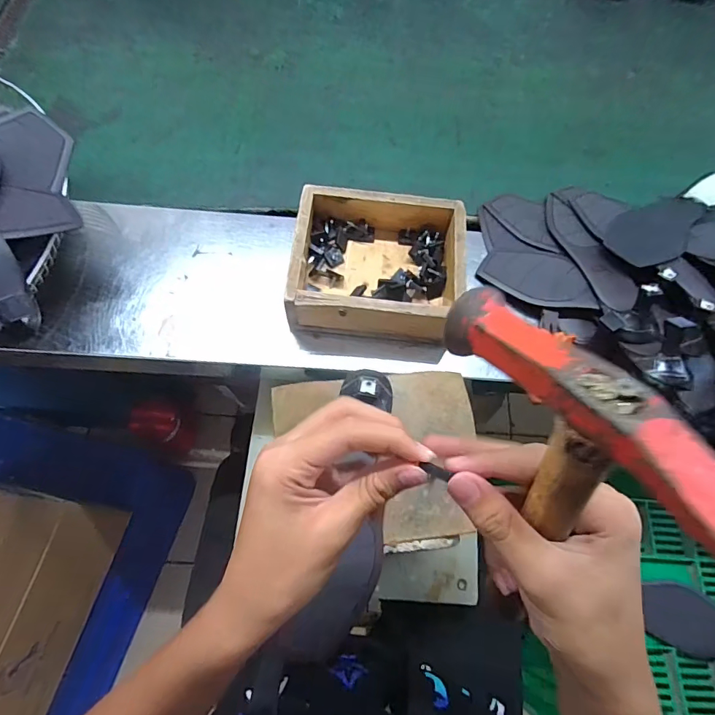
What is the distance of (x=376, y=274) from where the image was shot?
49.2 cm

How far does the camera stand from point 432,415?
0.410 metres

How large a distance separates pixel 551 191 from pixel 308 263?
35.0 cm

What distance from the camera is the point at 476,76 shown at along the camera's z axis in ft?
2.207

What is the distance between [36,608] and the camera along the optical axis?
629mm

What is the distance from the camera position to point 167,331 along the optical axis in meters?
0.467

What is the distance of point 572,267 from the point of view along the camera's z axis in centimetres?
50.6

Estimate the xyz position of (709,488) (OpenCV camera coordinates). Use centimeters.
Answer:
(10.7, 4.0, 13.3)

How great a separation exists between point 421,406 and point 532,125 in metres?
0.485

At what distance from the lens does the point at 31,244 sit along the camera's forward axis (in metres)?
0.398

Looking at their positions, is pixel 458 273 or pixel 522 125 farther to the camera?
pixel 522 125

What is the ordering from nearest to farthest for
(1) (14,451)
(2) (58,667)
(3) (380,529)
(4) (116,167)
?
(3) (380,529), (4) (116,167), (2) (58,667), (1) (14,451)

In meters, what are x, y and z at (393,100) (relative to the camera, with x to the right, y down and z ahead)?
(0.054, -0.382, 0.647)

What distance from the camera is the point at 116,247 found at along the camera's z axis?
494 millimetres

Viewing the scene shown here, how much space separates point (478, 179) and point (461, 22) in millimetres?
335

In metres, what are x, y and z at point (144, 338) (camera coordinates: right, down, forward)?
(-0.226, -0.021, 0.462)

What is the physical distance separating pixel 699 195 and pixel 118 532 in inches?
41.11

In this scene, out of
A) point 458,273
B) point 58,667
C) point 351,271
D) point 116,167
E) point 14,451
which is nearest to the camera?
point 458,273

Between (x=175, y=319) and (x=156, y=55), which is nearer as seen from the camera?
(x=175, y=319)

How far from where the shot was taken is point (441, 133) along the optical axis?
0.612 meters

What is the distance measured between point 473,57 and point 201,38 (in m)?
0.432

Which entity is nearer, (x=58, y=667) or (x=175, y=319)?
(x=175, y=319)

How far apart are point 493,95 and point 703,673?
2.791 feet
